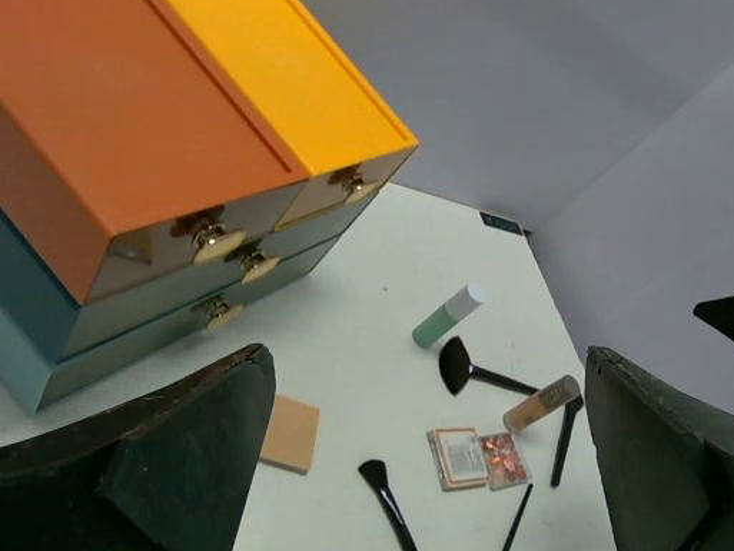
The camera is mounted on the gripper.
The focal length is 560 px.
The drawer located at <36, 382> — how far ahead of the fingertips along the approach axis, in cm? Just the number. 12.2
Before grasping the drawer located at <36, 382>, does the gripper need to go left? yes
